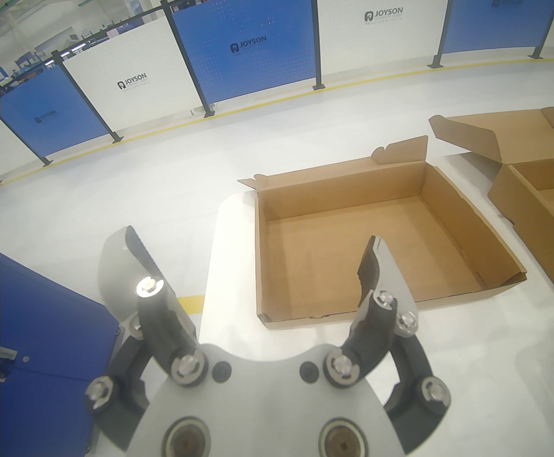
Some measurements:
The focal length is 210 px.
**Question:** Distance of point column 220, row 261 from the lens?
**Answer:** 39 cm

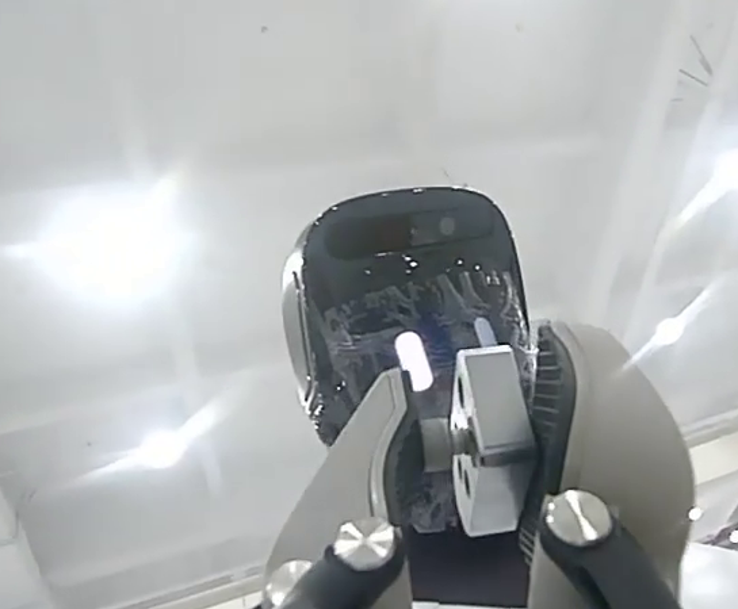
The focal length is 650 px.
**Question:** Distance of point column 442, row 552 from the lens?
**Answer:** 36 cm

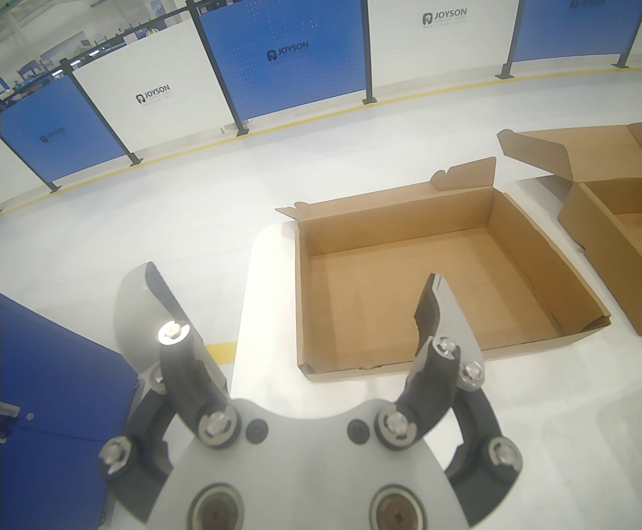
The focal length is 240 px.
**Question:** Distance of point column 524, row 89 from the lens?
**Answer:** 215 cm

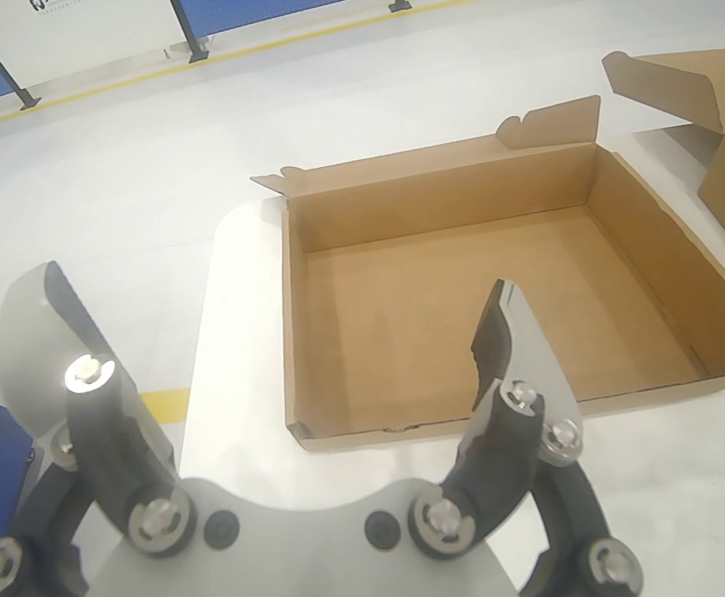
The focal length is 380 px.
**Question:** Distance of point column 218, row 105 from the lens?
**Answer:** 205 cm

